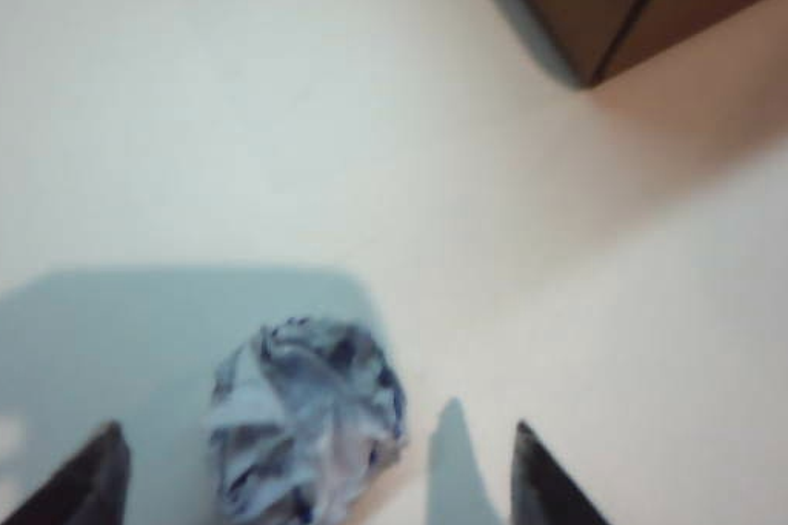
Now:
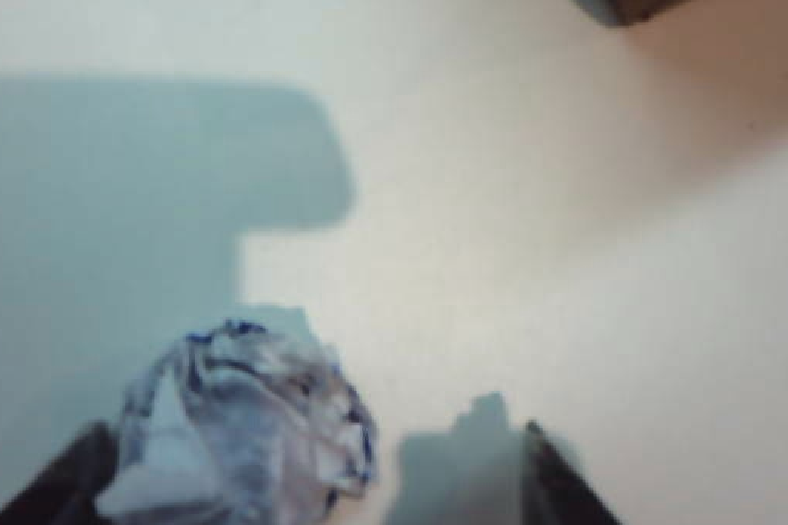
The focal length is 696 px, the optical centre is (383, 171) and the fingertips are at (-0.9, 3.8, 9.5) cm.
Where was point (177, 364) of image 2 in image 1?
[253, 342]
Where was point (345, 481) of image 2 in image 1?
[382, 434]
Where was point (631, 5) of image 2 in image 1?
[585, 70]
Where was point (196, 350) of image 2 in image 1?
[266, 333]
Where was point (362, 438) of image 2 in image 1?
[393, 398]
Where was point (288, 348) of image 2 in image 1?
[333, 323]
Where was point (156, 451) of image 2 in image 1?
[238, 395]
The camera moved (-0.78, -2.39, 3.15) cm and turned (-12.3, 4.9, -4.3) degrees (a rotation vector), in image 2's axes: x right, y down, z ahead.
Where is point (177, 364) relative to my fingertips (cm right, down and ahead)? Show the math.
In image 1: (253, 342)
Lens distortion: small
Corrected for the turn = (253, 342) rotated by (12.3, -4.9, 4.3) degrees = (188, 179)
Shift in y = 179 - 364 = -185 px
Pixels from centre = 179 - 171 = 8 px
Depth = (focal length * move down - pixels from centre * move ahead) / shift = (696 * (-2.39) - 8 * 3.15) / (-185) = (-1663.44 - 25.2) / (-185) = -1688.64 / (-185) = 9.1 cm
Right of the camera = (x - centre x) * depth / focal length = (177 - 383) * 9.1 / 696 = -2.7 cm
Down from the camera = (y - centre y) * depth / focal length = (364 - 171) * 9.1 / 696 = 2.5 cm
From the fingertips = (right, down, depth) - fingertips = (-2.7, 2.5, 9.1) - (-0.9, 3.8, 9.5) = (-1.8, -1.3, -0.4) cm
Would closing now pinch that exact spot? maybe
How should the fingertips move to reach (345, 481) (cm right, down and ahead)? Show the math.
In image 1: (382, 434)
Lens distortion: small
Corrected for the turn = (382, 434) rotated by (12.3, -4.9, 4.3) degrees = (311, 272)
Shift in y = 272 - 481 = -209 px
Pixels from centre = 272 - 171 = 101 px
Depth = (focal length * move down - pixels from centre * move ahead) / shift = (696 * (-2.39) - 101 * 3.15) / (-209) = (-1663.44 - 318.15) / (-209) = -1981.59 / (-209) = 9.5 cm
Right of the camera = (x - centre x) * depth / focal length = (345 - 383) * 9.5 / 696 = -0.5 cm
Down from the camera = (y - centre y) * depth / focal length = (481 - 171) * 9.5 / 696 = 4.2 cm
From the fingertips = (right, down, depth) - fingertips = (-0.5, 4.2, 9.5) - (-0.9, 3.8, 9.5) = (0.4, 0.4, 0.0) cm
Would closing now pinch that exact spot? yes
